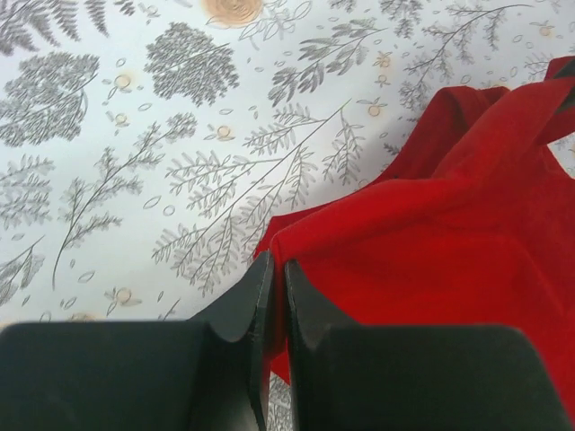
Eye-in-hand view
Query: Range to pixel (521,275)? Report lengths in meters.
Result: 0.225 m
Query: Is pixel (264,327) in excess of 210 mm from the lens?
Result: Nope
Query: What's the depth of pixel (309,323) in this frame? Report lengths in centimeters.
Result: 7.6 cm
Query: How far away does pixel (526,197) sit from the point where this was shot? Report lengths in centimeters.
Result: 23.4 cm
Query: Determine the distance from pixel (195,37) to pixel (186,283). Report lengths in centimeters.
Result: 16.5 cm
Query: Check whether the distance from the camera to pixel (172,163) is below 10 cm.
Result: Nope
